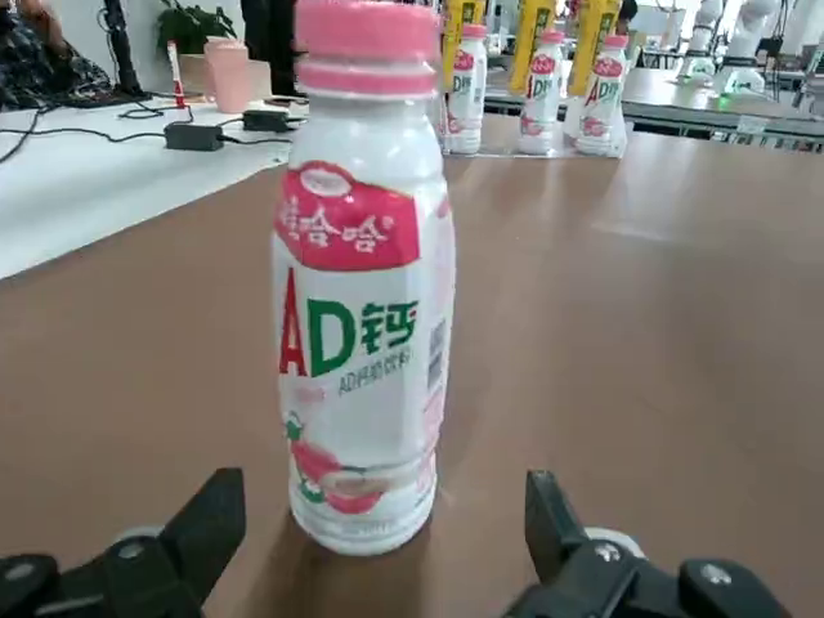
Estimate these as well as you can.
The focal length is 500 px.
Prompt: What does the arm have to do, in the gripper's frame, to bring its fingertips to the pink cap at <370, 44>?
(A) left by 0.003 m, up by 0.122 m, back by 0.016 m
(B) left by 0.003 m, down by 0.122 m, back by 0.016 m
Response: A

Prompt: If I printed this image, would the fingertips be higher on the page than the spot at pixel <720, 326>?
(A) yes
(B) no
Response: B

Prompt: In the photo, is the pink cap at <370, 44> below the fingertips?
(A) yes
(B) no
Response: B

